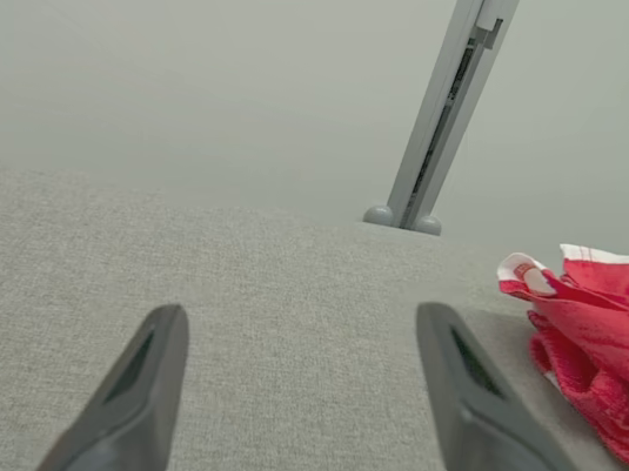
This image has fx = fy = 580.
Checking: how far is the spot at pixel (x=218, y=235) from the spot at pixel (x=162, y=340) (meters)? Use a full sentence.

The real-world distance between the spot at pixel (x=218, y=235) and the spot at pixel (x=162, y=340) is approximately 0.281 meters.

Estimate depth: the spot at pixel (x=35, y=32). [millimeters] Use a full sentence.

The spot at pixel (x=35, y=32) appears at a camera distance of 666 millimeters.

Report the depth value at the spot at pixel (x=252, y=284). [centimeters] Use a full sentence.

The spot at pixel (x=252, y=284) sits 32.0 centimeters from the camera.

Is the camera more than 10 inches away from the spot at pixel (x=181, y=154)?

yes

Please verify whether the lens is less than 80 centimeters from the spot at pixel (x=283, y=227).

yes

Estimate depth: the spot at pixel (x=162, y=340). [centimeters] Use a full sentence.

In this image, the depth of the spot at pixel (x=162, y=340) is roughly 9.2 centimeters.

